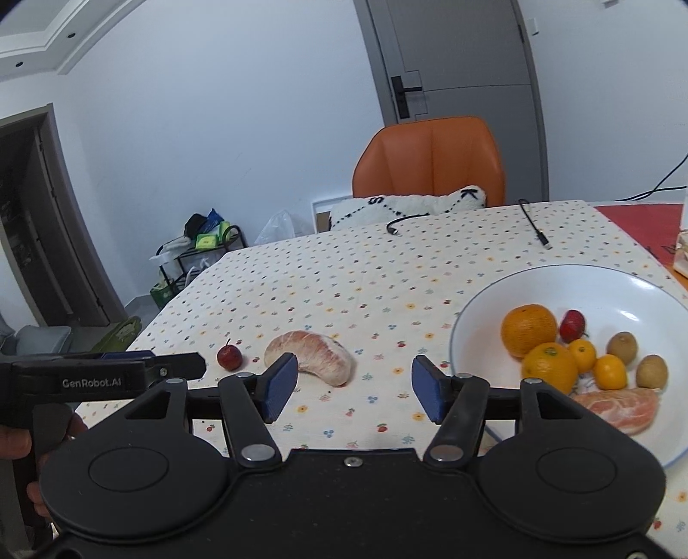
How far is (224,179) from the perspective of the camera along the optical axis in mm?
1816

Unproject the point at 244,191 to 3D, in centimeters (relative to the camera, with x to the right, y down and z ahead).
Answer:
(-66.8, -56.4, 183.8)

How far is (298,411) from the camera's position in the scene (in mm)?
231

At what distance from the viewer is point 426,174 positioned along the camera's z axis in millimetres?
926

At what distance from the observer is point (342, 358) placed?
0.839ft

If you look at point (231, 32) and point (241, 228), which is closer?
point (231, 32)

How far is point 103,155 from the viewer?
5.856 feet

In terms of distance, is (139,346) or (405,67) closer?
(139,346)

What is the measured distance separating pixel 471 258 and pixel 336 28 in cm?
163.9

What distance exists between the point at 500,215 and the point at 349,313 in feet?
1.069

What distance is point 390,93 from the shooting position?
145.2 cm

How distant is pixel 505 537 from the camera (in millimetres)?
33

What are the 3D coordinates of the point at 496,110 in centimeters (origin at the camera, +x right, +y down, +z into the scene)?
(75.6, -92.0, 140.6)

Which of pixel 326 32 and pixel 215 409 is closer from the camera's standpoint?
pixel 215 409

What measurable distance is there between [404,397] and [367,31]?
1757 millimetres

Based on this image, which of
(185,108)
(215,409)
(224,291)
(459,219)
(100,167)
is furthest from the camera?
(100,167)

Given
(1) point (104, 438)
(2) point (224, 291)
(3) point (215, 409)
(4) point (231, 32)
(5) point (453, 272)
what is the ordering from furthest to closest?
(4) point (231, 32)
(2) point (224, 291)
(5) point (453, 272)
(3) point (215, 409)
(1) point (104, 438)

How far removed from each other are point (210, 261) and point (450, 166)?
1546 millimetres

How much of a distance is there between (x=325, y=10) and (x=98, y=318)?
3.048 meters

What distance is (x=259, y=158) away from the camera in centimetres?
172.9

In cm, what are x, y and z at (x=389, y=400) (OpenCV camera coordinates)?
(2.6, 8.5, 22.2)

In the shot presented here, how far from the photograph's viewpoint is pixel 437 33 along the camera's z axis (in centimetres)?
124.4

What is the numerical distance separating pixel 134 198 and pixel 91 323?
145.6cm
